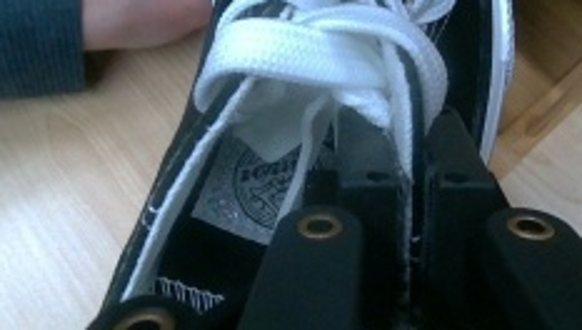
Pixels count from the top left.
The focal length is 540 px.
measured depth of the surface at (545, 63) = 34.9 cm
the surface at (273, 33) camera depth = 9.2 cm
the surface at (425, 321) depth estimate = 8.6 cm
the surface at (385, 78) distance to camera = 9.6 cm
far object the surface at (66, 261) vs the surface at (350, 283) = The surface at (66, 261)
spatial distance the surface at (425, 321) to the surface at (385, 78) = 4.1 cm
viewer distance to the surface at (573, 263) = 6.3 cm
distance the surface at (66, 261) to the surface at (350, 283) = 30.2 cm
